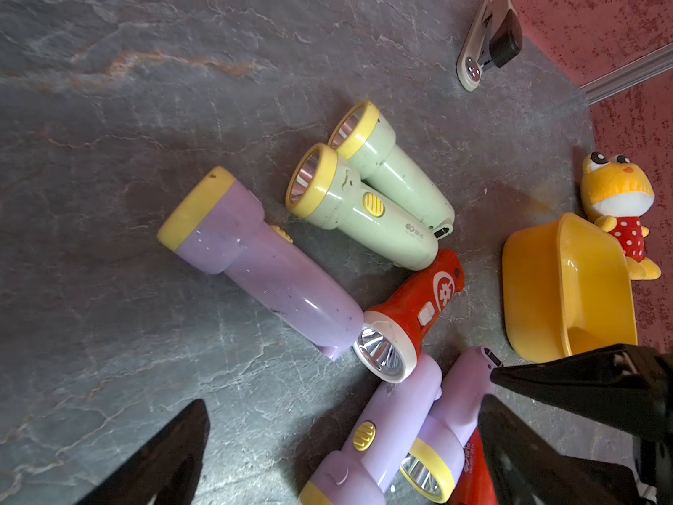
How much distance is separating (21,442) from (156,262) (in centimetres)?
8.3

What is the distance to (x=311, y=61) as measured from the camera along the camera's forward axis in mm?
222

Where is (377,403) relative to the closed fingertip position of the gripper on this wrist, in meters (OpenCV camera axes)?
(0.025, 0.045, 0.094)

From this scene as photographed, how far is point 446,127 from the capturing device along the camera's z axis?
0.310 meters

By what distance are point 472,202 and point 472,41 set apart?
0.644 ft

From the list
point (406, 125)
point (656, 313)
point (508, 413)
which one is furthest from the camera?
point (656, 313)

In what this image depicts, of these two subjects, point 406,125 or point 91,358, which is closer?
point 91,358

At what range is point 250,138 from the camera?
0.188 meters

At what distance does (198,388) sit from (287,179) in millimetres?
130

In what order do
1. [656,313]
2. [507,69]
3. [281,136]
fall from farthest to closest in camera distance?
[656,313] → [507,69] → [281,136]

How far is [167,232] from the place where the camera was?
0.124m

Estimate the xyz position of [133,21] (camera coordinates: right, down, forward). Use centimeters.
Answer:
(-11.3, -12.0, 16.0)

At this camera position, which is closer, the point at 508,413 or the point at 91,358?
the point at 508,413

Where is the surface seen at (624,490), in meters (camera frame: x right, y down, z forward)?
(0.168, 0.130, 0.161)

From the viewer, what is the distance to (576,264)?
432 millimetres

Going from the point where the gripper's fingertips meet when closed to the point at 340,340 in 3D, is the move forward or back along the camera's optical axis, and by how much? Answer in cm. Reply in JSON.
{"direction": "forward", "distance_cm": 7.5}

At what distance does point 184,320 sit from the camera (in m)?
0.156

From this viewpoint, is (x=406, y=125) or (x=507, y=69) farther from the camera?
(x=507, y=69)

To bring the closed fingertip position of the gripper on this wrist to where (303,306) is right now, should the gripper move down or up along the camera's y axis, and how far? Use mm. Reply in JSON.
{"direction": "up", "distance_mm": 22}

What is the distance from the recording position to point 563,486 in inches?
2.35

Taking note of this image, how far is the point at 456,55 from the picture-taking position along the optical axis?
338 mm

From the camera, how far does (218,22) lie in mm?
186

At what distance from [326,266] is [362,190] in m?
0.059

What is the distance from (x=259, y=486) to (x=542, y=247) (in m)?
0.316

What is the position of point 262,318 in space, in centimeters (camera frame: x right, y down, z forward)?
(-4.6, 3.9, 17.9)

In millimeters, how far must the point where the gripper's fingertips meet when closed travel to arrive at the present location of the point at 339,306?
74

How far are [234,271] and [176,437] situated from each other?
0.075 meters
